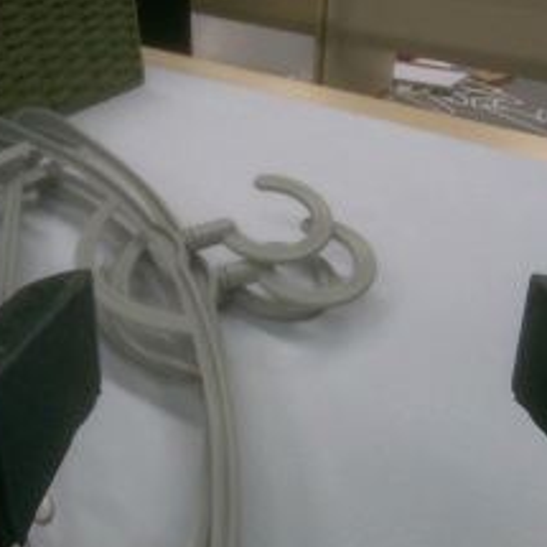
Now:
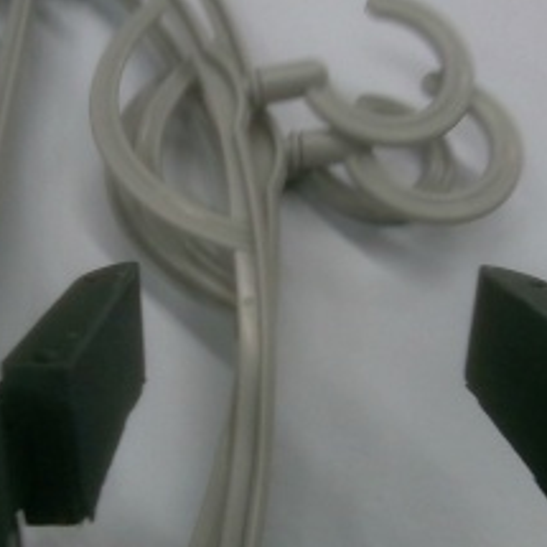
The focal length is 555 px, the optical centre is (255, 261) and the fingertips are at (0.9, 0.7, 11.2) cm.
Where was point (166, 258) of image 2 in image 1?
[140, 351]
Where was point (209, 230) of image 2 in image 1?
[170, 323]
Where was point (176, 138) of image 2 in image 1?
[137, 290]
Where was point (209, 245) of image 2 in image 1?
[173, 338]
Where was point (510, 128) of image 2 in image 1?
[363, 244]
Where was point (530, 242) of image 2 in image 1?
[399, 317]
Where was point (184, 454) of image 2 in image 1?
[173, 498]
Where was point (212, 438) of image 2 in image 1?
[194, 483]
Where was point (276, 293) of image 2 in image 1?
[225, 364]
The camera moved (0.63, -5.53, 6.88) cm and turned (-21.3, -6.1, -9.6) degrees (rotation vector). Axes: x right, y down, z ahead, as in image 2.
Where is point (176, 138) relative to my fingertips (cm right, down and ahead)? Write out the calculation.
Match in image 1: (137, 290)
Lens distortion: small
Corrected for the turn = (137, 290) rotated by (21.3, 6.1, 9.6) degrees = (208, 63)
Parallax in y = 63 − 138 = -75 px
Pixels from centre = 63 − 261 = -198 px
Depth = (focal length × move down − pixels from centre × move ahead) ÷ parallax = (555 × (-5.53) − (-198) × 6.88) ÷ (-75) = (-3069.15 − (-1362.24)) ÷ (-75) = -1706.91 ÷ (-75) = 22.8 cm
Right of the camera = (x − centre x) × depth ÷ focal length = (176 − 255) × 22.8 ÷ 555 = -3.2 cm
Down from the camera = (y − centre y) × depth ÷ focal length = (138 − 261) × 22.8 ÷ 555 = -5.1 cm
From the fingertips = (right, down, depth) − fingertips = (-3.2, -5.1, 22.8) − (0.9, 0.7, 11.2) = (-4.1, -5.8, 11.6) cm
Between the fingers? no
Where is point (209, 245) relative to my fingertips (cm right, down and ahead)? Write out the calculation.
Match in image 1: (173, 338)
Lens distortion: small
Corrected for the turn = (173, 338) rotated by (21.3, 6.1, 9.6) degrees = (238, 120)
Parallax in y = 120 − 245 = -125 px
Pixels from centre = 120 − 261 = -141 px
Depth = (focal length × move down − pixels from centre × move ahead) ÷ parallax = (555 × (-5.53) − (-141) × 6.88) ÷ (-125) = (-3069.15 − (-970.08)) ÷ (-125) = -2099.07 ÷ (-125) = 16.8 cm
Right of the camera = (x − centre x) × depth ÷ focal length = (209 − 255) × 16.8 ÷ 555 = -1.4 cm
Down from the camera = (y − centre y) × depth ÷ focal length = (245 − 261) × 16.8 ÷ 555 = -0.5 cm
From the fingertips = (right, down, depth) − fingertips = (-1.4, -0.5, 16.8) − (0.9, 0.7, 11.2) = (-2.3, -1.2, 5.6) cm
Between the fingers? no
